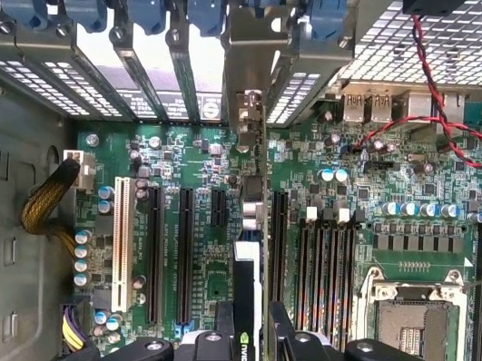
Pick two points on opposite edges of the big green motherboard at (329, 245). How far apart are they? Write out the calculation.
True size: about 26.5 cm
Edge pixels: (88, 233), (476, 253)
Size in the image = sqrt((476 - 88)^2 + (253 - 233)^2) = 389 px
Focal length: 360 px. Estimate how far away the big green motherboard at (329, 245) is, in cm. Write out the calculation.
Distance = focal length * true size / size in the image = 360 * 26.5 / 389 = 24.5 cm
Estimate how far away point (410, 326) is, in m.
0.243
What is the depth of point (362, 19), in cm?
13.3
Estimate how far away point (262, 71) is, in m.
0.147
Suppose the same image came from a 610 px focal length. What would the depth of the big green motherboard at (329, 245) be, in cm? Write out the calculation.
Distance = focal length * true size / size in the image = 610 * 26.5 / 389 = 41.6 cm
